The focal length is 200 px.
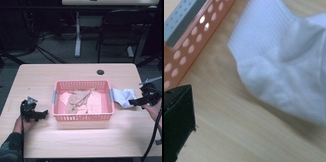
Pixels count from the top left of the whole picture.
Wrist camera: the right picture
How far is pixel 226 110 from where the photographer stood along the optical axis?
218 mm

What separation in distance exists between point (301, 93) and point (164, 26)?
0.402 feet

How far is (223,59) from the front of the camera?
0.23 metres

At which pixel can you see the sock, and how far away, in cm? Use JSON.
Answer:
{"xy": [302, 74], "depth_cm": 17.0}

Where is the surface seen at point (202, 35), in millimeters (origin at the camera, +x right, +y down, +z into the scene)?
(-46, -50, 225)

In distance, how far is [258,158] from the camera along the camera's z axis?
0.20 m

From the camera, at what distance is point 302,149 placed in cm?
19.7

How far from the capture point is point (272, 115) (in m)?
0.21

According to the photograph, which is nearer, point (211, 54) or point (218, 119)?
point (218, 119)

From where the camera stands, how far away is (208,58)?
0.781 ft

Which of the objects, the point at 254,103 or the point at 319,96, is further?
the point at 254,103

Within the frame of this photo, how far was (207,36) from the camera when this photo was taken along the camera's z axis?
0.777 ft

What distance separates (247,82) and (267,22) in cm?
6.1

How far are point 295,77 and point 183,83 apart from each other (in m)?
0.13

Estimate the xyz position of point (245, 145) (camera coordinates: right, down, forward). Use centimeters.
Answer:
(0.1, 6.6, 20.5)

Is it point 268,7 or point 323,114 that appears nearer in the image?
point 323,114

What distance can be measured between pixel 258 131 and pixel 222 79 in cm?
7.0

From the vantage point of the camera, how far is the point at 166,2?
0.861ft
